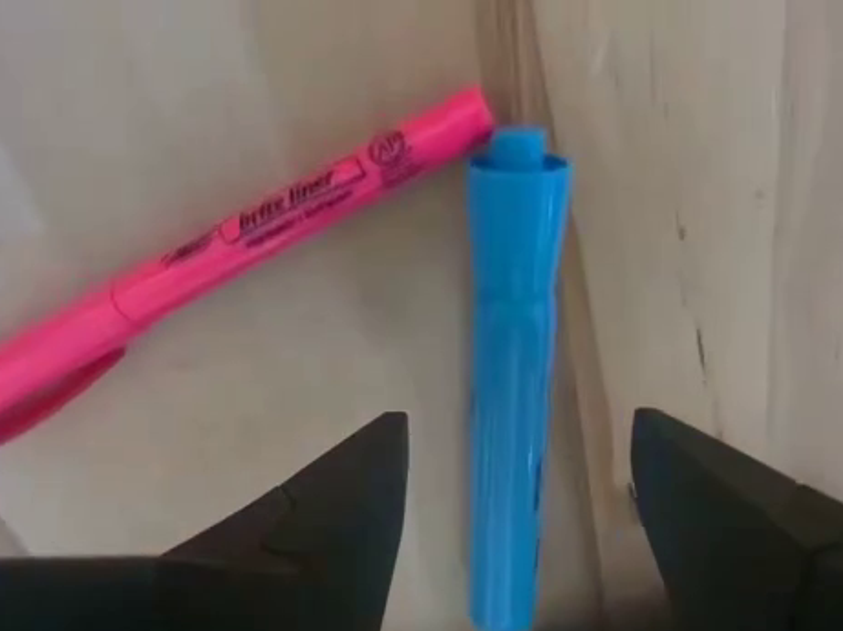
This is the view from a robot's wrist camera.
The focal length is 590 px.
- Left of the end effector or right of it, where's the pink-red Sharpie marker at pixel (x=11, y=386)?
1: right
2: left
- 2: left
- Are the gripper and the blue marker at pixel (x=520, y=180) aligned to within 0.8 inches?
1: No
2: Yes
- 1: No
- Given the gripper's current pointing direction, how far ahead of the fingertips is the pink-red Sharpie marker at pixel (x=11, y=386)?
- 0.3 inches
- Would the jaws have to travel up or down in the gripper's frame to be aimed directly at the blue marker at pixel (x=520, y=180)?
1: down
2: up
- 2: up
